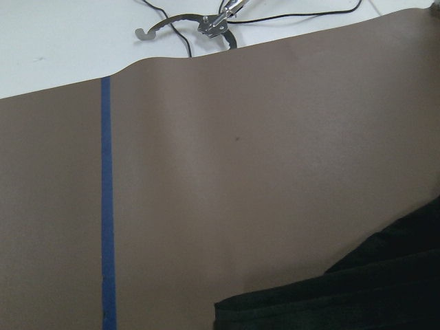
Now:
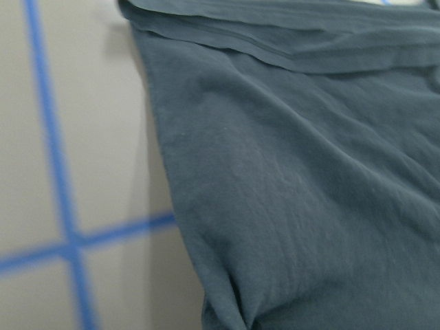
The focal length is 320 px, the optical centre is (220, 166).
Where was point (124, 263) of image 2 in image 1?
out of view
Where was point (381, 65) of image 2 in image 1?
out of view
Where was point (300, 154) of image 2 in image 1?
out of view
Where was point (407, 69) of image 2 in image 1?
out of view
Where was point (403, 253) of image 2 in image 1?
out of view
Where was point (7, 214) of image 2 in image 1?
out of view
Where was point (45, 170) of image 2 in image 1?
out of view
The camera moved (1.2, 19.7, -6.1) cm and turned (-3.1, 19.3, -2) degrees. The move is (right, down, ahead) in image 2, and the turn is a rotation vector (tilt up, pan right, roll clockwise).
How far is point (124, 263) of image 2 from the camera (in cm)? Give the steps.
Same point in image 1: out of view, so can't triangulate
Depth ≈ 19.8 cm
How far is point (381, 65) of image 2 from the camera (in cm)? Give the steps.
Same point in image 1: out of view, so can't triangulate
Depth ≈ 31.6 cm
